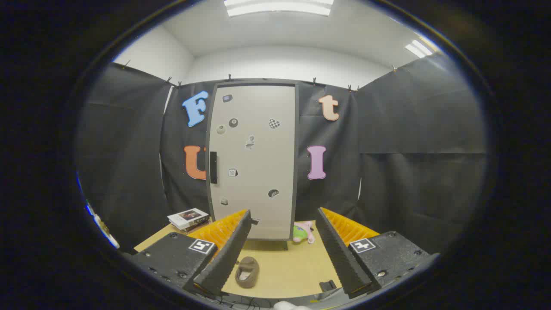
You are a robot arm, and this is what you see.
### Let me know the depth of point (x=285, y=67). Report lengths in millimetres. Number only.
1166

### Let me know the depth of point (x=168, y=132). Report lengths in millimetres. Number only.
1043

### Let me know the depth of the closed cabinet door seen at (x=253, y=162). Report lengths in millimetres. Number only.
530

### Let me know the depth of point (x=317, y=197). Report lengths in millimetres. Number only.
1196

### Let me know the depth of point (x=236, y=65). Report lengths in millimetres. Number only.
1169

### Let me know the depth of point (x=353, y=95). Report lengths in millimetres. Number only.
1133

